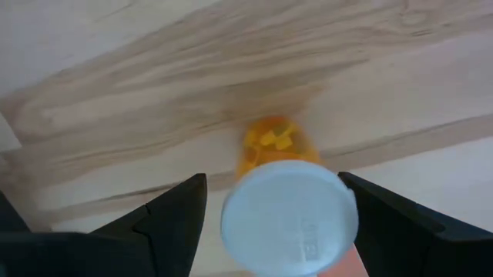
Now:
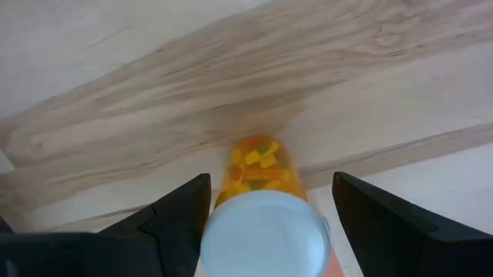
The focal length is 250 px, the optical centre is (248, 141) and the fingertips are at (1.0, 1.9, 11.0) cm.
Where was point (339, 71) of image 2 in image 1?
[362, 49]
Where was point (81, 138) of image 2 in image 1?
[92, 114]
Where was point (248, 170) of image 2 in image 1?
[263, 152]
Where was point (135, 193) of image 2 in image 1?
[146, 174]
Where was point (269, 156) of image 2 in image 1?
[285, 138]
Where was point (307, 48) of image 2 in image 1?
[331, 25]
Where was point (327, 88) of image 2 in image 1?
[349, 68]
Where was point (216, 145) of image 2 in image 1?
[232, 124]
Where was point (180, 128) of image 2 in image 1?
[194, 107]
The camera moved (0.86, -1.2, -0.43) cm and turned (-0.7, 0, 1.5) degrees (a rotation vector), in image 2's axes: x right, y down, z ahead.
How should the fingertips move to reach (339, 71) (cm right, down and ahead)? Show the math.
In image 1: (362, 49)
Lens distortion: small
Corrected for the turn = (362, 49) rotated by (0.7, 0, -1.5) degrees = (360, 43)
Shift in y = 43 - 71 = -28 px
Pixels from centre = 43 - 141 = -98 px
Depth = (focal length * move down - pixels from centre * move ahead) / shift = (250 * (-1.2) - (-98) * (-0.43)) / (-28) = (-300 - 42.14) / (-28) = -342.14 / (-28) = 12.2 cm
Right of the camera = (x - centre x) * depth / focal length = (339 - 248) * 12.2 / 250 = 4.4 cm
Down from the camera = (y - centre y) * depth / focal length = (71 - 141) * 12.2 / 250 = -3.4 cm
Offset = (right, down, depth) - fingertips = (4.4, -3.4, 12.2) - (1.0, 1.9, 11.0) = (3.4, -5.3, 1.2) cm
Between the fingers? no
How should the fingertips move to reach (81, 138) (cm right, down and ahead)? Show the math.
In image 1: (92, 114)
Lens distortion: small
Corrected for the turn = (92, 114) rotated by (0.7, 0, -1.5) degrees = (91, 115)
Shift in y = 115 - 138 = -23 px
Pixels from centre = 115 - 141 = -26 px
Depth = (focal length * move down - pixels from centre * move ahead) / shift = (250 * (-1.2) - (-26) * (-0.43)) / (-23) = (-300 - 11.18) / (-23) = -311.18 / (-23) = 13.5 cm
Right of the camera: about -9.2 cm
Down from the camera: about -0.2 cm
Offset = (right, down, depth) - fingertips = (-9.2, -0.2, 13.5) - (1.0, 1.9, 11.0) = (-10.2, -2.1, 2.5) cm
Between the fingers? no
